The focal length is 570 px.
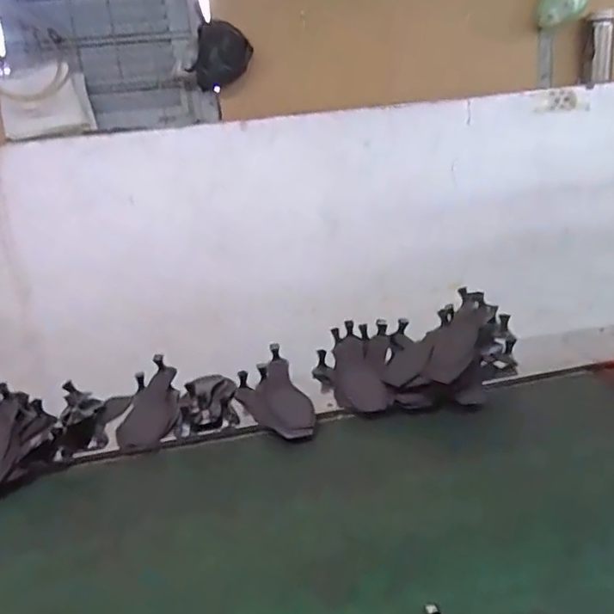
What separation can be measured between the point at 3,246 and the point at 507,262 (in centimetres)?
172.4

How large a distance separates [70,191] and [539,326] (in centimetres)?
173.8

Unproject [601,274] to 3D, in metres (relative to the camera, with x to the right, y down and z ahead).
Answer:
(1.111, -0.122, 2.152)

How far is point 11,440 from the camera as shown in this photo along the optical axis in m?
1.027

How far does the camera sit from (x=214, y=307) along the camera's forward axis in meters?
1.972

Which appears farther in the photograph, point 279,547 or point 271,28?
point 271,28

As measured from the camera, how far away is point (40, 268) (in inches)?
70.64

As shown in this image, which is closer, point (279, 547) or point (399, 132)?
point (279, 547)

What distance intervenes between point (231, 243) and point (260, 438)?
104.5 cm

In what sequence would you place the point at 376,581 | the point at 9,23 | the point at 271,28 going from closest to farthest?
the point at 376,581 → the point at 9,23 → the point at 271,28

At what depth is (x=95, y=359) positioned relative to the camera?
184.1 cm

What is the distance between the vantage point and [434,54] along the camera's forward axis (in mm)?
2079

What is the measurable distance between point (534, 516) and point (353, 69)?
178.1 centimetres

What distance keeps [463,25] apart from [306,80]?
587 millimetres

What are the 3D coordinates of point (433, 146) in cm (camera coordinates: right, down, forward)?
(43.1, -54.4, 193.6)

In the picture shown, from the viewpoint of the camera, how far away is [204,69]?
1812 mm

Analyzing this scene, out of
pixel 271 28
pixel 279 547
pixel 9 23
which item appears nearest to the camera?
pixel 279 547

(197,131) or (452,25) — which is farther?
(452,25)

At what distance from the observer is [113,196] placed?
180.7cm

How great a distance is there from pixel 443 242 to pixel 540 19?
80.8 cm

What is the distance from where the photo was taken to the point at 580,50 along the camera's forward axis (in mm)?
2012

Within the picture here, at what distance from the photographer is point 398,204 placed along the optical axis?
1982 mm

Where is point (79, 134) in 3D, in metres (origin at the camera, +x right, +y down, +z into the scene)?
(-0.699, -0.530, 1.752)
